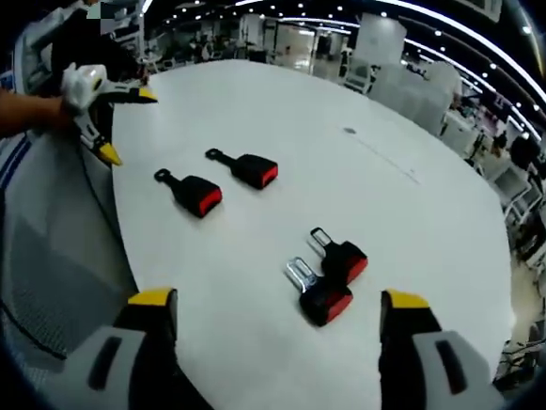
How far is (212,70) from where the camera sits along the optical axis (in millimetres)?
1134

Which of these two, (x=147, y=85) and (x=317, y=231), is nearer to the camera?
(x=317, y=231)

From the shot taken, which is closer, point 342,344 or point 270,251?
point 342,344

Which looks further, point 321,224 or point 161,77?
point 161,77

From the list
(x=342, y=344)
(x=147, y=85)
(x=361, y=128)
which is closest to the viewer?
(x=342, y=344)

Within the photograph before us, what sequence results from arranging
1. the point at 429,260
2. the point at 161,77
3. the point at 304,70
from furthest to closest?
the point at 304,70 > the point at 161,77 > the point at 429,260

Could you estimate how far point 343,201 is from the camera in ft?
1.040

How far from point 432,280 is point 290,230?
0.807ft

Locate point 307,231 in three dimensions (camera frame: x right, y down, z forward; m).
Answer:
(0.048, 0.037, 0.272)

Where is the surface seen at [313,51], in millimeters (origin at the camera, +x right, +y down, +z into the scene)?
(998, -3714, 3692)

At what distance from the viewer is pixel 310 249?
0.252 metres

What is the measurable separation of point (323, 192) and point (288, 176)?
6.8cm

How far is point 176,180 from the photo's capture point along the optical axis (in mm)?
317

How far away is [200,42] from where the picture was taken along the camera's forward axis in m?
3.347

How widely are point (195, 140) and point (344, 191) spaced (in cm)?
34.0

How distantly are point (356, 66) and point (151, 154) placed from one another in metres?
3.204

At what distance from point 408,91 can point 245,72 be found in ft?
3.170

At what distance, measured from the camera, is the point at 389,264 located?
0.241 m

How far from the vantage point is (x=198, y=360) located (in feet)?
0.485

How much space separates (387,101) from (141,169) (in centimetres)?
122.3

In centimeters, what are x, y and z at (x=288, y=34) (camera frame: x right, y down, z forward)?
(40.1, -425.0, 359.7)

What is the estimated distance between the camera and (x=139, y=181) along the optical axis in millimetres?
315

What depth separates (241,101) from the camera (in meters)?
0.615
